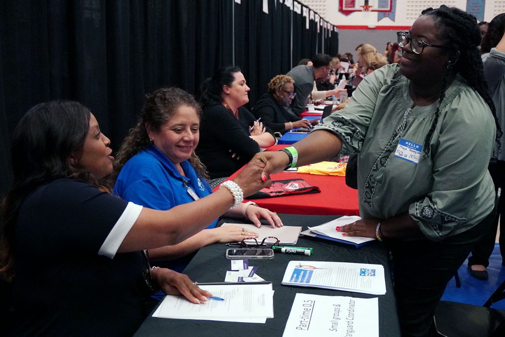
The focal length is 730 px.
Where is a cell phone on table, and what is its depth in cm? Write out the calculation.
Position in the image: (249, 253)
Opposite edges: (226, 253), (273, 253)
Span in the image = 273 - 226 = 47 px
Real span ≈ 13.5 cm
Depth = focal length × real span / span in the image = 730 × 13.5 / 47 = 209.7 cm
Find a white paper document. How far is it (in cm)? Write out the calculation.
Position in the image: (224, 310)
Opposite edges: (154, 312), (272, 300)
Span in the image = √((272 - 154)² + (312 - 300)²) = 119 px
Real span ≈ 29.2 cm
Depth = focal length × real span / span in the image = 730 × 29.2 / 119 = 179.1 cm
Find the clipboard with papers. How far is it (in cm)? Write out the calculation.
Position in the image: (336, 235)
Opposite edges: (300, 233), (375, 239)
Span in the image = √((375 - 300)² + (239 - 233)²) = 75 px
Real span ≈ 23.0 cm
Depth = focal length × real span / span in the image = 730 × 23.0 / 75 = 223.9 cm
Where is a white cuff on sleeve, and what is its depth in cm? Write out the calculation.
Position in the image: (120, 230)
Opposite edges: (104, 255), (137, 205)
Span in the image = √((137 - 104)² + (255 - 205)²) = 60 px
Real span ≈ 14.2 cm
Depth = focal length × real span / span in the image = 730 × 14.2 / 60 = 172.8 cm
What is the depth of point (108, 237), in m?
1.70
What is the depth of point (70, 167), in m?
1.78
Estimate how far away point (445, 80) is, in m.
2.03
